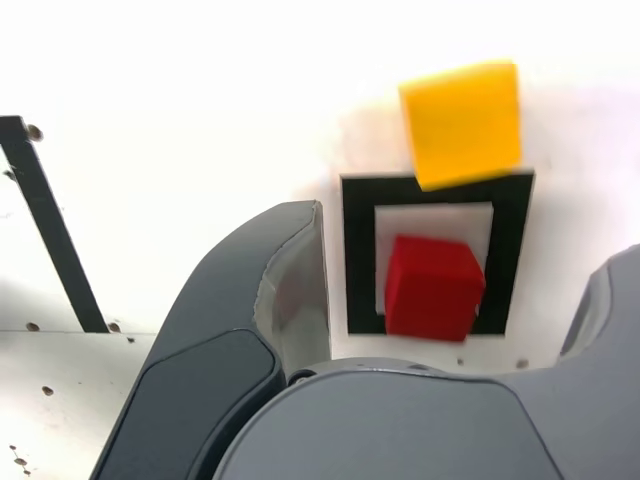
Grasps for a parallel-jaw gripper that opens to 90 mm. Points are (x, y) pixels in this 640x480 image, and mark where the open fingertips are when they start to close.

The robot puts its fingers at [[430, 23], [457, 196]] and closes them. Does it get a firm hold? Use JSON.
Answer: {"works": true}

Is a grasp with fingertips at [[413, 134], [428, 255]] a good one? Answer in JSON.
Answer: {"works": false, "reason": "finger_hits_object"}

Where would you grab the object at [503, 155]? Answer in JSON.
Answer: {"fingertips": [[379, 133], [523, 98]]}

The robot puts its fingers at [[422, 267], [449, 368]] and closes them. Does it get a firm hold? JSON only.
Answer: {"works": false, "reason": "finger_hits_object"}

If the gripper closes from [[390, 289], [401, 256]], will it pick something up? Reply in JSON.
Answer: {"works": false, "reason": "too_narrow"}

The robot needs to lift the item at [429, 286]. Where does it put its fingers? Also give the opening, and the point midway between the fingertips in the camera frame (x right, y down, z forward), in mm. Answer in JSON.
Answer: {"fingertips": [[363, 286], [492, 262]], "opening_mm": 71, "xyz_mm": [60, 19, 217]}

